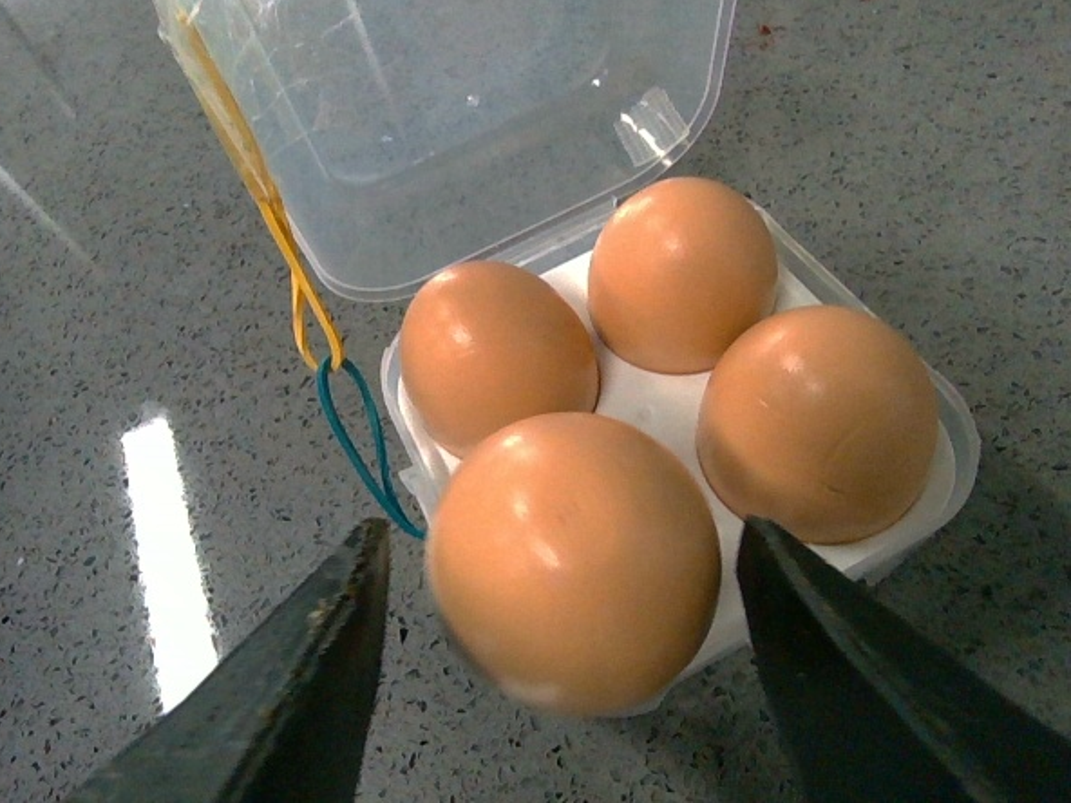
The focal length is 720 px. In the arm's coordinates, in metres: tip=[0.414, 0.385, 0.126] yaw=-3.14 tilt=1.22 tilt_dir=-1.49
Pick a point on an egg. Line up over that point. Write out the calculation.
Egg: pixel (574, 559)
Spot straight below the gripper: (550, 539)
Error right in the image ≈ 0.004 m
Error up in the image ≈ -0.007 m
Image right, in the arm's axes = (cos(yaw), sin(yaw)) = (cos(-3.14), sin(-3.14)) = (-1.000, -0.002)
Image up, in the arm's axes = (-sin(yaw), cos(yaw)) = (0.002, -1.000)
Move = error right × image right + error up × image up = 0.004 × (-1.000, -0.002) + (-0.007) × (0.002, -1.000) = (-0.004, 0.007) m
Target = tip + move = (0.414, 0.385) + (-0.004, 0.007) = (0.410, 0.392) m
Length of the move = √((-0.004)² + 0.007²) = 0.008 m
Lined up before moving (within 0.02 m)? 0.008 < 0.02, so yes
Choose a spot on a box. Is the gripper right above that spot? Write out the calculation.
Box: pixel (945, 480)
Spot straight below the gripper: (550, 539)
Error right in the image ≈ 0.067 m
Error up in the image ≈ 0.021 m
Image right, in the arm's axes = (cos(yaw), sin(yaw)) = (cos(-3.14), sin(-3.14)) = (-1.000, -0.002)
Image up, in the arm's axes = (-sin(yaw), cos(yaw)) = (0.002, -1.000)
Move = error right × image right + error up × image up = 0.067 × (-1.000, -0.002) + 0.021 × (0.002, -1.000) = (-0.067, -0.021) m
Target = tip + move = (0.414, 0.385) + (-0.067, -0.021) = (0.347, 0.364) m
Length of the move = √((-0.067)² + (-0.021)²) = 0.070 m
Lined up (within 0.02 m)? 0.070 ≥ 0.02, so no
